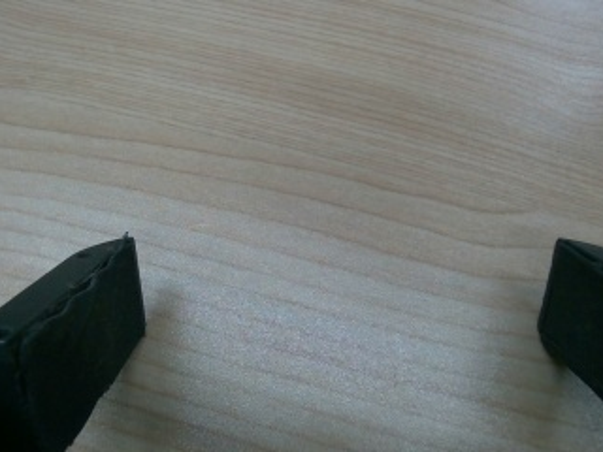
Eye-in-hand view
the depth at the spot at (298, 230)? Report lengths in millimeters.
107 millimeters

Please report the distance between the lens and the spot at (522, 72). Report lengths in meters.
0.13 meters

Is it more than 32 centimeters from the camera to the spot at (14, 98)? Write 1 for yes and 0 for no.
0

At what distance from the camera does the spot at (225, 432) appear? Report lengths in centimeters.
9 centimeters

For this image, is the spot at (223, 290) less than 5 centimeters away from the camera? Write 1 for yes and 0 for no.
0

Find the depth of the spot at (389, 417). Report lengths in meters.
0.09 meters

